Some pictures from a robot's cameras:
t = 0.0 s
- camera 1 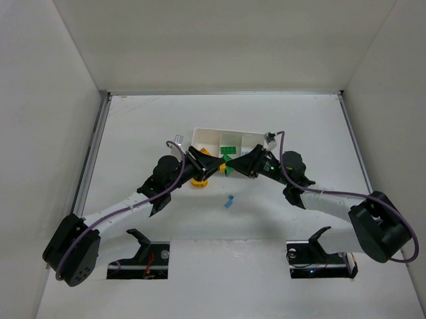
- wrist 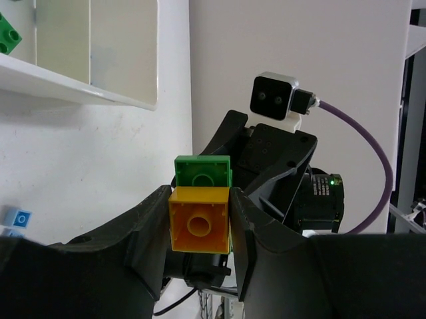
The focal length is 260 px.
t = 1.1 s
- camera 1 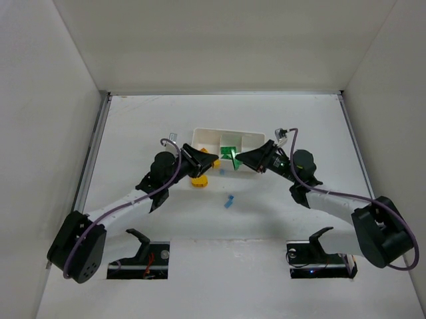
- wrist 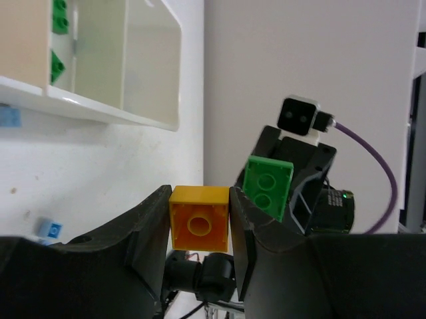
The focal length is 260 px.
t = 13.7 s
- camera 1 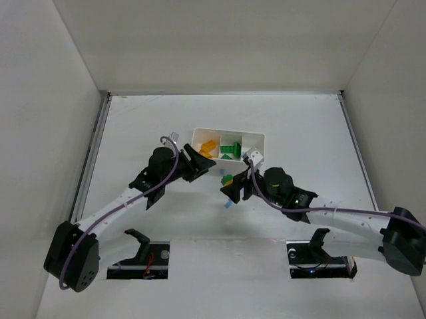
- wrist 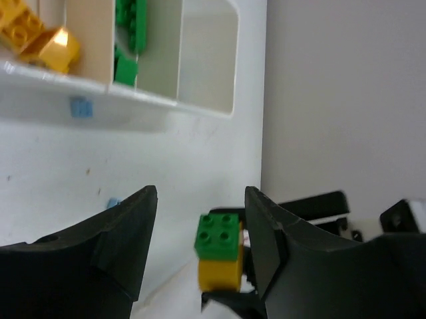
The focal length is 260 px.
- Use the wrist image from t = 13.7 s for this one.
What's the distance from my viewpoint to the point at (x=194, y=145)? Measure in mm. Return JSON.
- {"value_mm": 440}
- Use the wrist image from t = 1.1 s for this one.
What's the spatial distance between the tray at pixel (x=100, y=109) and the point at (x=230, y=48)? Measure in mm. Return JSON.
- {"value_mm": 641}
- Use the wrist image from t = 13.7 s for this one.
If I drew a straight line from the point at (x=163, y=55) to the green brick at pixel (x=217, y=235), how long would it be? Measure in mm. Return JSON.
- {"value_mm": 202}
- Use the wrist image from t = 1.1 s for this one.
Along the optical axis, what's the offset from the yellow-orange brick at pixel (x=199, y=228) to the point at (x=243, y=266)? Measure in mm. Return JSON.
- {"value_mm": -53}
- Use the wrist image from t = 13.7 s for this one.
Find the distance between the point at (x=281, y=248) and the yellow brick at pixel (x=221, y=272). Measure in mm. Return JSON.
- {"value_mm": 140}
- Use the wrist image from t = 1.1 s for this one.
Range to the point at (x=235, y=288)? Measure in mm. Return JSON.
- {"value_mm": 491}
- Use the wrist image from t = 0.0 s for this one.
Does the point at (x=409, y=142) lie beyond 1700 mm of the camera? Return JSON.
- {"value": true}
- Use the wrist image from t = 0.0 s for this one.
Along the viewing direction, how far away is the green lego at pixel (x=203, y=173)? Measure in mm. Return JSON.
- {"value_mm": 151}
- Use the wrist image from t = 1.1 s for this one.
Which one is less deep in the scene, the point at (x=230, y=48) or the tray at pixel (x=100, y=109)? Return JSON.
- {"value": "tray at pixel (x=100, y=109)"}
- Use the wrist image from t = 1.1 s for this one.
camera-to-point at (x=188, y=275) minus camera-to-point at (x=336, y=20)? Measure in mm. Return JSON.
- {"value_mm": -149}
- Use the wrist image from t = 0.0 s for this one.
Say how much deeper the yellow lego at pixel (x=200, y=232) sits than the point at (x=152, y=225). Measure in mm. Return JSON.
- {"value_mm": 41}
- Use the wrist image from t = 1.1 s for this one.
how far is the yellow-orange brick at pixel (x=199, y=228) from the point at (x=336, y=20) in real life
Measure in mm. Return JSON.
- {"value_mm": 741}
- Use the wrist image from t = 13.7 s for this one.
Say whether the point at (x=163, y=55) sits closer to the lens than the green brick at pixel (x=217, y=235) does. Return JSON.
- {"value": false}
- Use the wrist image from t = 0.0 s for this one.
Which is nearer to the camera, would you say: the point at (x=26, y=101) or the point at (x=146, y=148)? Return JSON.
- {"value": "point at (x=26, y=101)"}
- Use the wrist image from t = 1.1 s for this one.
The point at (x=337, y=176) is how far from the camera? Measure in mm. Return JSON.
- {"value_mm": 710}
